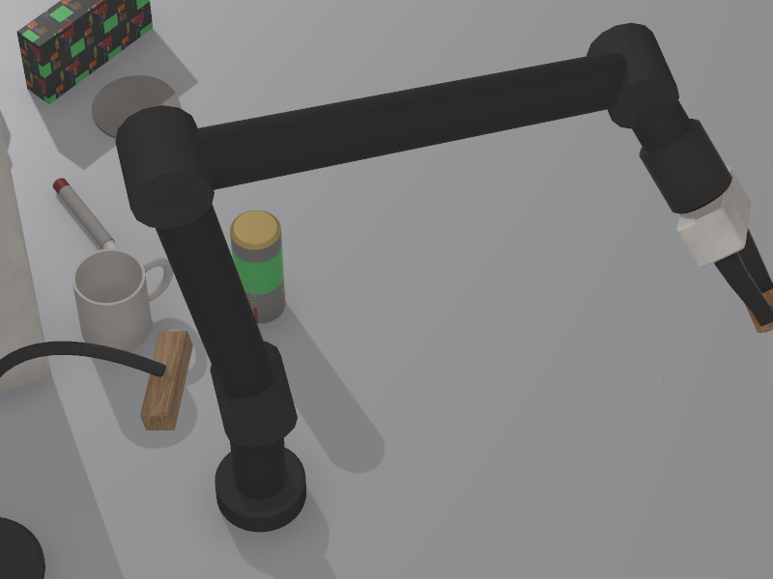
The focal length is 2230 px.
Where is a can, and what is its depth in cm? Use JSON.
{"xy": [260, 262], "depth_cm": 231.0}
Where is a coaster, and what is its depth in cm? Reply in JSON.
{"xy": [128, 100], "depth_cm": 259.4}
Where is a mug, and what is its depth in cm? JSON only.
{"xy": [116, 297], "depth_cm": 241.2}
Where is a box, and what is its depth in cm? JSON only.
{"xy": [77, 41], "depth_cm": 257.1}
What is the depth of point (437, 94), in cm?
198.7
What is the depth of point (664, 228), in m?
2.480
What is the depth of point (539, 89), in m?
2.046
